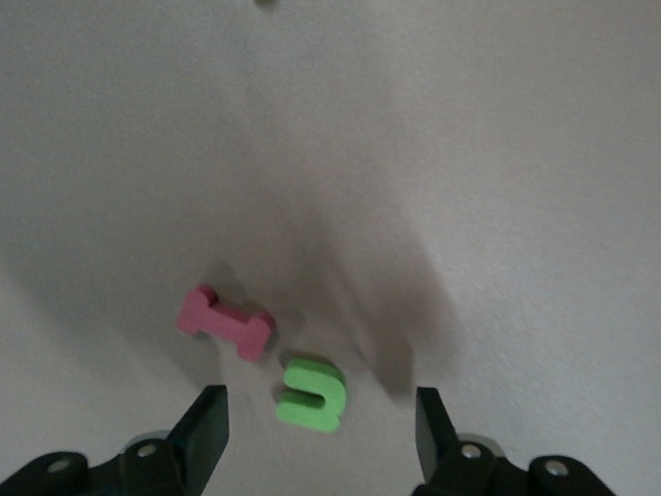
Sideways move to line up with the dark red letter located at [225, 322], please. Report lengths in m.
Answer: 0.032 m to the left or so.
